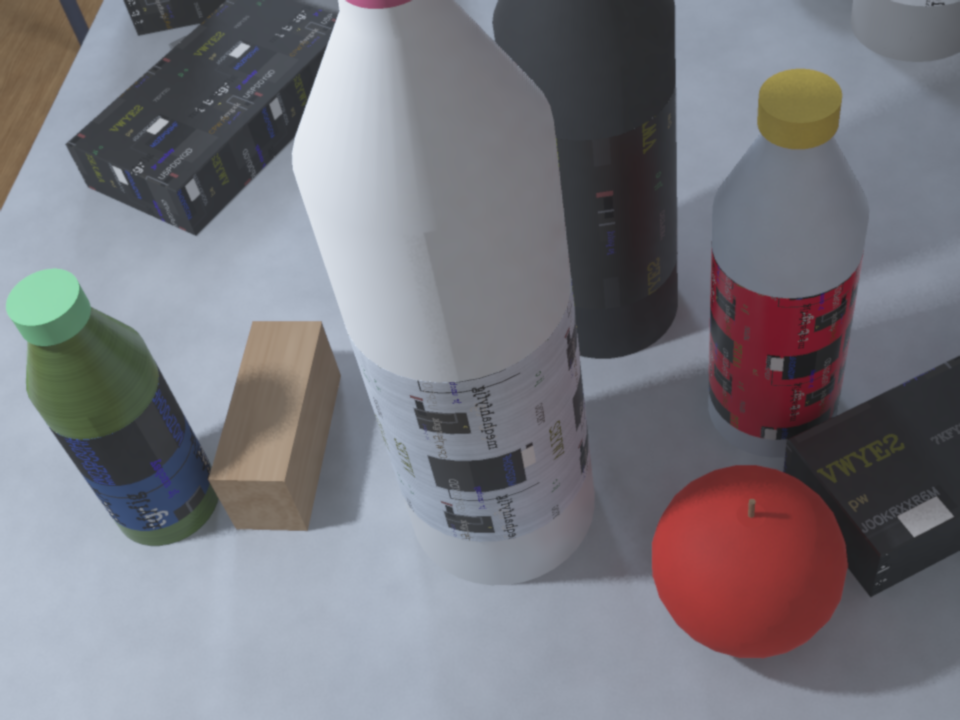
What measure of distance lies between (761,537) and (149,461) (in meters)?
0.27

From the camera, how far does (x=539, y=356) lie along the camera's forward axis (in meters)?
0.46

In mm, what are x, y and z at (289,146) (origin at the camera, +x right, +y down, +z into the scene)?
(-118, -132, 777)

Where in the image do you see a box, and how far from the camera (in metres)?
(207,112), 0.749 metres

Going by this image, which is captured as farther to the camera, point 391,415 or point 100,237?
point 100,237

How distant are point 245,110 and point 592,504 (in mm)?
330

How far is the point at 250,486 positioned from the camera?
0.58m

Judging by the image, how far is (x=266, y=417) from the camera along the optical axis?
0.59m

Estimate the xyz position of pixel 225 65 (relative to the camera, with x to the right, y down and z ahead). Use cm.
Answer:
(-15.7, -18.1, 77.4)

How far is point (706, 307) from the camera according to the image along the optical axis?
0.66 m

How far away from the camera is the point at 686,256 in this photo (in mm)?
680

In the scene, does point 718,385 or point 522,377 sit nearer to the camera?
point 522,377

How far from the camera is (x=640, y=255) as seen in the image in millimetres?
589

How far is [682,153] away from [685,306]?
0.12m

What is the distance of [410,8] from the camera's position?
1.187 ft

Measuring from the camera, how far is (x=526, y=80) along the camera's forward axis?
1.343 ft

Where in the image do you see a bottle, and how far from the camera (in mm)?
(111, 411), 529 mm

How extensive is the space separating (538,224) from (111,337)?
0.21 metres

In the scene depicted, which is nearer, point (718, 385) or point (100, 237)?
point (718, 385)
